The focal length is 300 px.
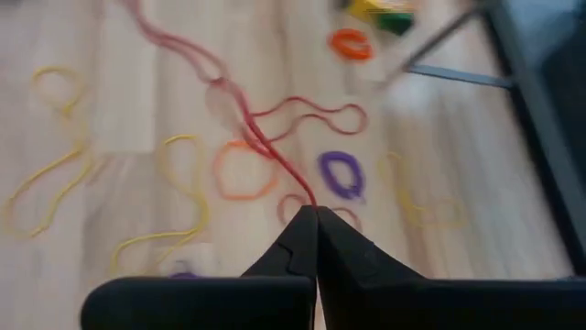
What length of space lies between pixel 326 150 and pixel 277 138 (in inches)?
2.16

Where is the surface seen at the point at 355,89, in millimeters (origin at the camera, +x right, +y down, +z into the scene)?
(79, -94, 360)

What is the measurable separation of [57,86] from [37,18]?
6.7 cm

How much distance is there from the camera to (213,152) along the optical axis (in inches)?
10.73

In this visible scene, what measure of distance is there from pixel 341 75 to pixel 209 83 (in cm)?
15.9

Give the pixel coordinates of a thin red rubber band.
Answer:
[265,137]

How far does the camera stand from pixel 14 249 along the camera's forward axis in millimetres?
201

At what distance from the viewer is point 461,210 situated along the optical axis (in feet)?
1.183

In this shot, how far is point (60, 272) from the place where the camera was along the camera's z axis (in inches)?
8.12

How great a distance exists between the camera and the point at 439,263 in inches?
12.74

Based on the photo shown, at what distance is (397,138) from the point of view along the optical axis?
0.360 meters

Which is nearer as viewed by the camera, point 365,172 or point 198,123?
point 198,123

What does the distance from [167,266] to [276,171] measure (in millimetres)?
124

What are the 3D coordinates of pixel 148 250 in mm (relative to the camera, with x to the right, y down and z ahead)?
(-110, 65, 229)

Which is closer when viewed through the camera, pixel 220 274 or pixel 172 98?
pixel 220 274

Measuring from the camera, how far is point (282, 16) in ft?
1.161

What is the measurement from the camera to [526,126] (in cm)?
46.4

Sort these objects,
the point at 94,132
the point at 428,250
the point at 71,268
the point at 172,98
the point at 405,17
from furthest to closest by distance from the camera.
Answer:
the point at 405,17, the point at 428,250, the point at 172,98, the point at 94,132, the point at 71,268
